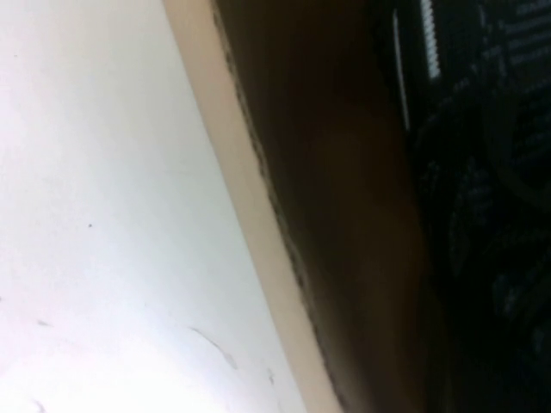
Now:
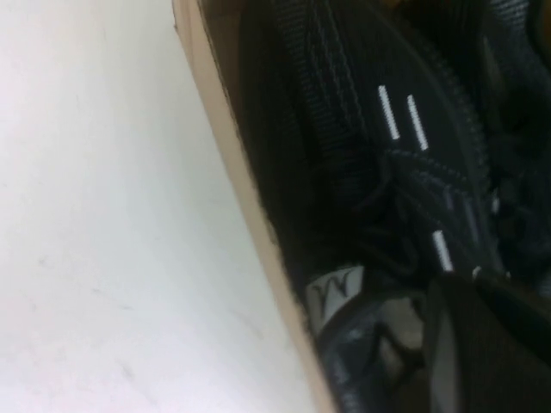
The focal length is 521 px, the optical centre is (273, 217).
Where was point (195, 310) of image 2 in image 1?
[136, 327]
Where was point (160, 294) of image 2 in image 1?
[86, 304]
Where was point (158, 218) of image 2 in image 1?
[84, 195]
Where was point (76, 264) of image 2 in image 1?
out of view
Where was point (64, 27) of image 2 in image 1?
out of view
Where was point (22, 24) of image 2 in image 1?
out of view
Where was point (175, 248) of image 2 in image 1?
[108, 238]
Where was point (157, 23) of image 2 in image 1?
out of view
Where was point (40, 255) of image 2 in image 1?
out of view
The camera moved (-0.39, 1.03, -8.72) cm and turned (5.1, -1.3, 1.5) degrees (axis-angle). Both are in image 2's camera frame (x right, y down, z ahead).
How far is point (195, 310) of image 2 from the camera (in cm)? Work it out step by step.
Match in image 1: (136, 327)
Lens distortion: small
Corrected for the turn = (136, 327) rotated by (-5.1, 1.3, -1.5) degrees = (149, 379)
Disparity in y = 379 - 310 = 69 px
Pixels from centre = 379 - 217 = 162 px
Depth = (focal length · move down - pixels from centre · move ahead) / disparity = (521 · 1.03 - 162 · (-8.72)) / 69 = (536.63 - (-1412.64)) / 69 = 1949.27 / 69 = 28.3 cm
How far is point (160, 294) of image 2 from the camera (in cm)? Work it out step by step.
Match in image 1: (86, 304)
Lens distortion: small
Corrected for the turn = (86, 304) rotated by (-5.1, 1.3, -1.5) degrees = (99, 356)
Disparity in y = 356 - 294 = 62 px
Pixels from centre = 356 - 217 = 139 px
Depth = (focal length · move down - pixels from centre · move ahead) / disparity = (521 · 1.03 - 139 · (-8.72)) / 62 = (536.63 - (-1212.08)) / 62 = 1748.71 / 62 = 28.2 cm
